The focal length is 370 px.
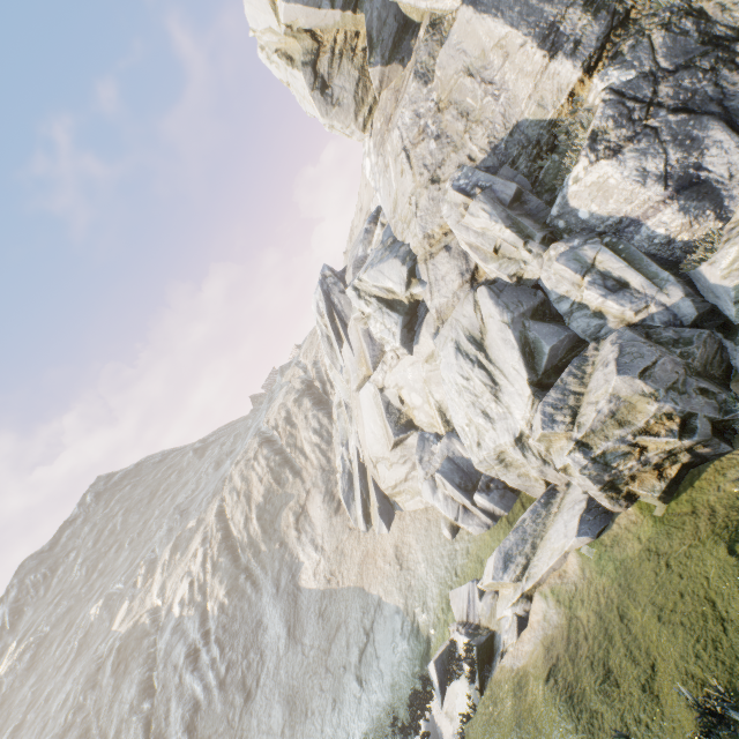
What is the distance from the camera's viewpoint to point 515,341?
1055 cm

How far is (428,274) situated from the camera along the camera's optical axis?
1520 cm

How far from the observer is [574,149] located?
9.66m

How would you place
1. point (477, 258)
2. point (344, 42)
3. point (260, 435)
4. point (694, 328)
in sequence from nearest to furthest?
point (694, 328), point (477, 258), point (344, 42), point (260, 435)

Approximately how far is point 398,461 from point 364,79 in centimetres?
1872

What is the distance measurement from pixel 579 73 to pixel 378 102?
11238 mm

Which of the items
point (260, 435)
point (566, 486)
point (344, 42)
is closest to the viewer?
point (566, 486)

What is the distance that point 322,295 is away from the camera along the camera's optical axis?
2512 centimetres

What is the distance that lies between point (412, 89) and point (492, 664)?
1994 centimetres

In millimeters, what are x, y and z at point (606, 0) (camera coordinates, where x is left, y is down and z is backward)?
(-5960, -9267, -9281)

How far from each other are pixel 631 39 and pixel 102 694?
180 feet

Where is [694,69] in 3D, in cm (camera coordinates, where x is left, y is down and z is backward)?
(-713, -657, -810)

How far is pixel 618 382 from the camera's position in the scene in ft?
23.3

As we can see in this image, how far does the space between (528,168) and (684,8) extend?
166 inches

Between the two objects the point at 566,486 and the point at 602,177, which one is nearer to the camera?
the point at 602,177

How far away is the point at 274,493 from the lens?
33.8 metres

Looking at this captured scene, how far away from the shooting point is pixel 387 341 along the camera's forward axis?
59.3 ft

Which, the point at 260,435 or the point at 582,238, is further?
the point at 260,435

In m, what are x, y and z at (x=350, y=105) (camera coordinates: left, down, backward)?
(0.95, -13.12, -18.38)

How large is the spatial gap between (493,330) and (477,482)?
6016 millimetres

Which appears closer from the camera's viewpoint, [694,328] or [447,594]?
[694,328]

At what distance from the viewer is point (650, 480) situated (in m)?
7.61

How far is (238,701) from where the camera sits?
72.6 feet
